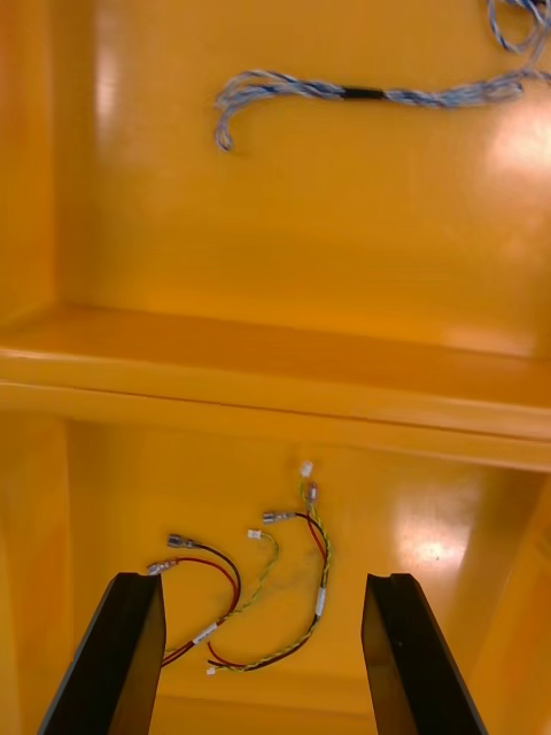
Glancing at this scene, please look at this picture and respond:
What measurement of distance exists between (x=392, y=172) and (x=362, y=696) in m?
0.37

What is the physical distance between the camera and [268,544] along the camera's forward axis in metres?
0.30

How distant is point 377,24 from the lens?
0.660 ft

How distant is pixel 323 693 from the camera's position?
1.135 feet

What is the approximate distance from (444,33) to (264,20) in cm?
8.2

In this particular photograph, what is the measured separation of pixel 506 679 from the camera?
30.1 centimetres

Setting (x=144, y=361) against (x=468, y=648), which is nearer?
(x=144, y=361)

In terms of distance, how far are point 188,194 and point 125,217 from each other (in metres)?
0.04

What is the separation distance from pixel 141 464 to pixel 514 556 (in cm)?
25.4

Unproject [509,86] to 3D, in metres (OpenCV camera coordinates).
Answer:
(0.113, -0.130, 0.208)

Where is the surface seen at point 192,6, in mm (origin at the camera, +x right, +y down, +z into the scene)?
(-33, -161, 200)

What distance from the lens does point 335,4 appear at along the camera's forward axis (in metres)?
0.20

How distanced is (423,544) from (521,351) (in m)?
0.14

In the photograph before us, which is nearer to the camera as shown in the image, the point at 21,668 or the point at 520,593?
the point at 21,668

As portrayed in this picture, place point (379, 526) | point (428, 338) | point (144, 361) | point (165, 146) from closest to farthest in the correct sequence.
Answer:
1. point (144, 361)
2. point (165, 146)
3. point (428, 338)
4. point (379, 526)

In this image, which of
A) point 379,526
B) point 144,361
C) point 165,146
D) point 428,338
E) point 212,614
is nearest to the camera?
point 144,361

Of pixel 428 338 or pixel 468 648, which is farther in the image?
pixel 468 648

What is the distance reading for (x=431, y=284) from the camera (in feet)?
0.79

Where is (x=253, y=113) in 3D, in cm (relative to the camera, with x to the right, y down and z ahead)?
(-0.6, -12.1, 21.4)

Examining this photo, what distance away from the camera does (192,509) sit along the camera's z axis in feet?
0.95

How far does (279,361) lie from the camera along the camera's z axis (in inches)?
8.24

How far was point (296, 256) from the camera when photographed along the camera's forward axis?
9.31 inches

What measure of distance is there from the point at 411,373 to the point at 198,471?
0.469 ft
